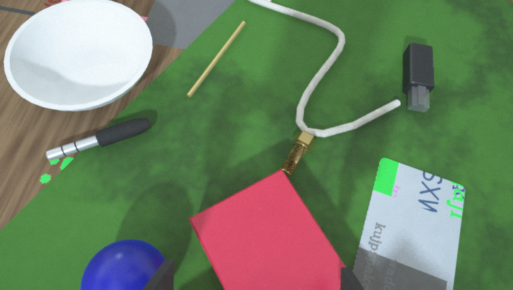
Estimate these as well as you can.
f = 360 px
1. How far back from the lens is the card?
0.210 meters
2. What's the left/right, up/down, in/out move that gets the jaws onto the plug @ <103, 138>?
0.093 meters left, 0.064 meters up, 0.059 meters forward
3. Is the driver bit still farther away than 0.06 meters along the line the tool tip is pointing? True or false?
True
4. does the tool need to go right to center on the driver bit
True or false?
False
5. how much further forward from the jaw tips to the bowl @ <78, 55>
0.093 meters
